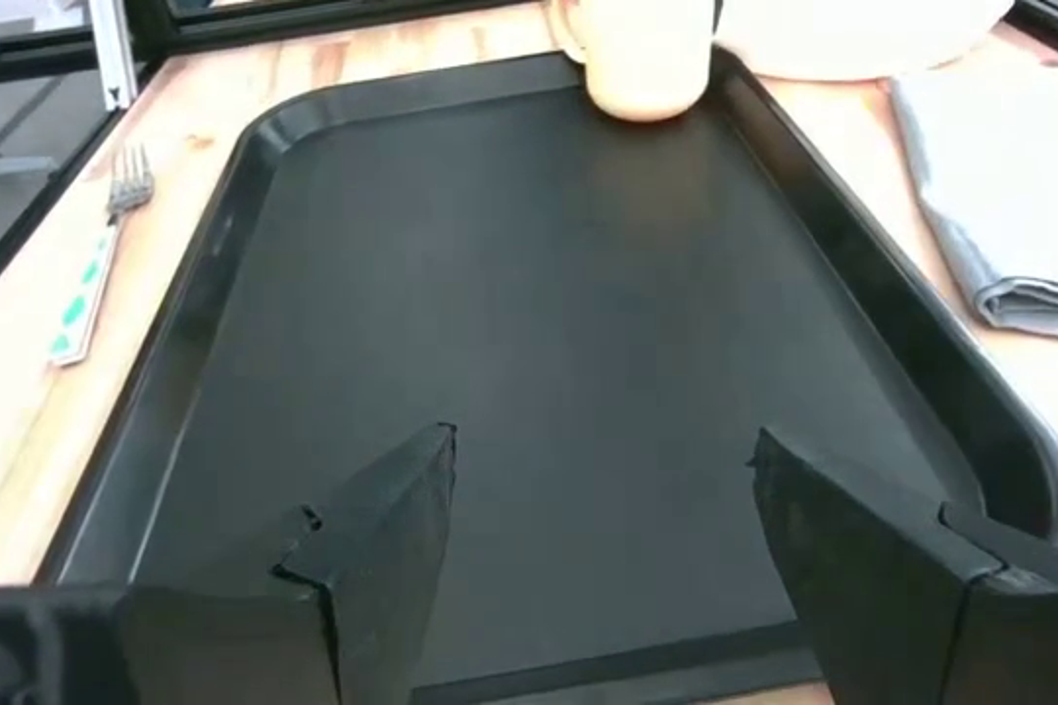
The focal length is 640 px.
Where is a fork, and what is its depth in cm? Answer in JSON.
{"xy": [134, 175], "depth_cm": 46.0}
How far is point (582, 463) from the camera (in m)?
0.253
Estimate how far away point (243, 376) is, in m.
0.306
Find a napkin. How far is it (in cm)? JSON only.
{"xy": [1053, 192], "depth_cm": 32.7}
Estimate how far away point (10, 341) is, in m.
0.341
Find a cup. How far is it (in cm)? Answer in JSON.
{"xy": [637, 40], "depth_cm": 40.4}
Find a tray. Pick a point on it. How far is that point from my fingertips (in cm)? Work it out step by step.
Where the fingertips would meet: pixel (622, 457), depth: about 10.9 cm
Tray: pixel (537, 273), depth: about 33.9 cm
Forward = object depth - fingertip depth = 33.9 - 10.9 = 23.0 cm
Right of the fingertips: about -2.2 cm
Down from the fingertips: about -5.8 cm
Distance = sqrt(forward^2 + right^2 + down^2) = sqrt(23.0^2 + (-2.2)^2 + (-5.8)^2) = 23.8 cm
